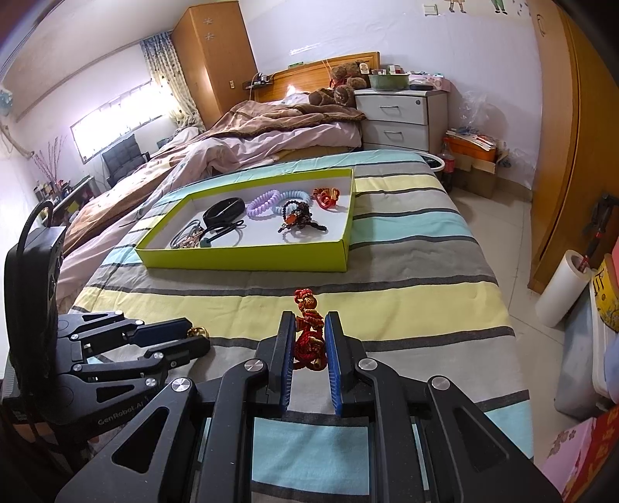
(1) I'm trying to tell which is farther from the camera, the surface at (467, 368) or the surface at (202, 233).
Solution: the surface at (202, 233)
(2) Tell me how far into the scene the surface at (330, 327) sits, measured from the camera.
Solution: 105 mm
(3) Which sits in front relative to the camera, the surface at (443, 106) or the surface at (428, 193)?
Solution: the surface at (428, 193)
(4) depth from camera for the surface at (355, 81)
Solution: 1035 mm
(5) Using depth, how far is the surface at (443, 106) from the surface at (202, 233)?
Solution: 1382 mm
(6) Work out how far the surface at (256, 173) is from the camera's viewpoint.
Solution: 434 mm
